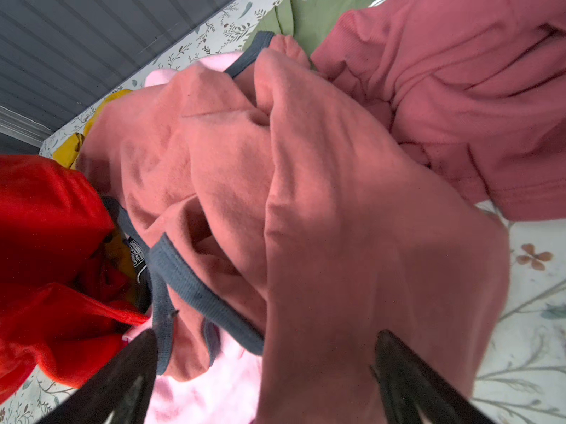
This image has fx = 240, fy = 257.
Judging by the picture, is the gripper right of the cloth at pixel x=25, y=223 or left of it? right
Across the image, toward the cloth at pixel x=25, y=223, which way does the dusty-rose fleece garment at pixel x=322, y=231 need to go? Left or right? left
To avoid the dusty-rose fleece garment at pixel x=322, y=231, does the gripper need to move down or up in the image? down
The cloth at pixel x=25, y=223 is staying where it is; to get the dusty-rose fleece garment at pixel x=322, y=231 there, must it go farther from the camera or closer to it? farther
